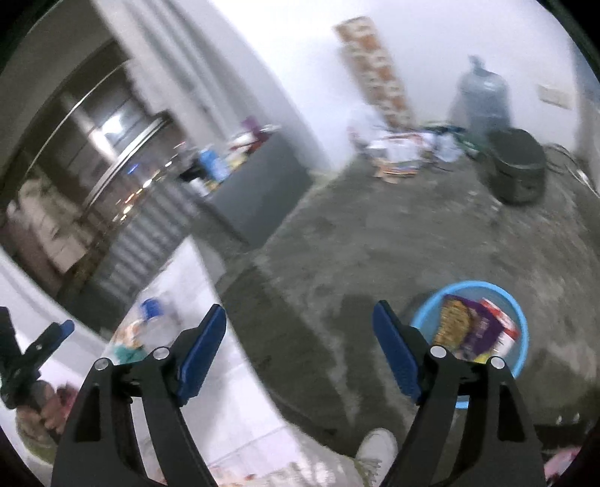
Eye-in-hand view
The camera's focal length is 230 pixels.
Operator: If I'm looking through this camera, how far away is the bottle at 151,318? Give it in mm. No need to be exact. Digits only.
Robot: 299
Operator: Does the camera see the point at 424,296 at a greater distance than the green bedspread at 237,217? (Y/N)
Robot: No green bedspread visible
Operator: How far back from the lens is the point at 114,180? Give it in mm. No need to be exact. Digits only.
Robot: 1706
